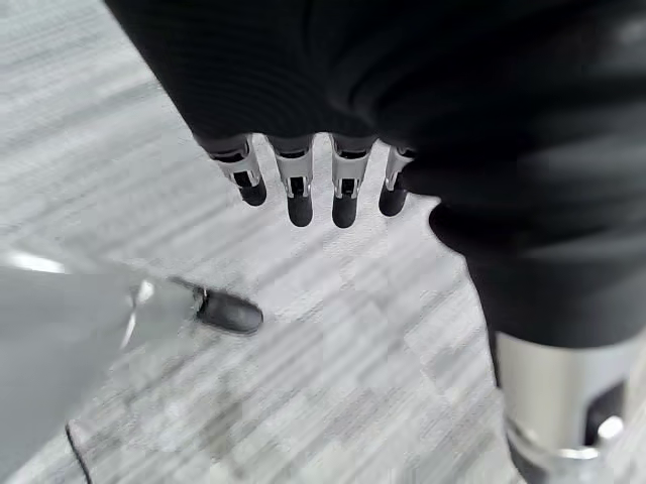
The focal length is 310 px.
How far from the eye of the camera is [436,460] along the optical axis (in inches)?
22.14

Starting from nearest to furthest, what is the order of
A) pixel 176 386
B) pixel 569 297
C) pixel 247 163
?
pixel 569 297, pixel 247 163, pixel 176 386

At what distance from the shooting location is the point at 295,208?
19.7cm

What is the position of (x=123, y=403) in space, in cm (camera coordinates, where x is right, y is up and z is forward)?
(-30.3, -21.0, 46.2)

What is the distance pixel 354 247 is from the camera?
0.571 metres

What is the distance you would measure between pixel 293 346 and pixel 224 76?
1.642 feet

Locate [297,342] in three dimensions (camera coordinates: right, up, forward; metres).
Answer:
(-0.057, -0.139, 0.531)

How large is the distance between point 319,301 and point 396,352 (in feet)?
0.547

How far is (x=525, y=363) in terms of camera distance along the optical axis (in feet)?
0.240

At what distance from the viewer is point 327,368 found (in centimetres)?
53.7

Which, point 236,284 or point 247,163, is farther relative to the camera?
point 236,284

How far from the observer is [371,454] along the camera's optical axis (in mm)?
537

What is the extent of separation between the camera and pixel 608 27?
35 mm

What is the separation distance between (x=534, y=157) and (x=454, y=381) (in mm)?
627

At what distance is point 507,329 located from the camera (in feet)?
0.241

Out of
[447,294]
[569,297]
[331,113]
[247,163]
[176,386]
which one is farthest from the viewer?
[447,294]

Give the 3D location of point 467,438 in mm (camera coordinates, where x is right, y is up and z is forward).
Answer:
(251, -327, 582)

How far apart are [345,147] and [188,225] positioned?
43.8cm

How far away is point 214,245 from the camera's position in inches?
20.26

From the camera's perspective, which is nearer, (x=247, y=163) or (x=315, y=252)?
(x=247, y=163)

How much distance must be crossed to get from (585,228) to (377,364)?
1.786ft

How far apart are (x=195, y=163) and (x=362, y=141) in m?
0.484

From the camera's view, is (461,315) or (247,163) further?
(461,315)
